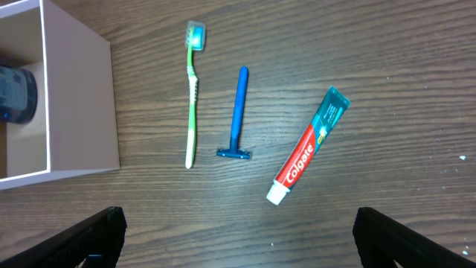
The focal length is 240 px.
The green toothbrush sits 316 mm from the camera.
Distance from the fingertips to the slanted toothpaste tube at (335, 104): 221 mm.
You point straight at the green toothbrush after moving 54 mm to the left and 66 mm up.
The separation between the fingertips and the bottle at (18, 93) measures 387 mm.
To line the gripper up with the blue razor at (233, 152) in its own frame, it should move 3 mm to the left and 71 mm down.
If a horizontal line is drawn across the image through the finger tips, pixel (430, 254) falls below it.
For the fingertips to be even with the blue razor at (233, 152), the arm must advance 182 mm.
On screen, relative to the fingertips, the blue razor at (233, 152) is higher.
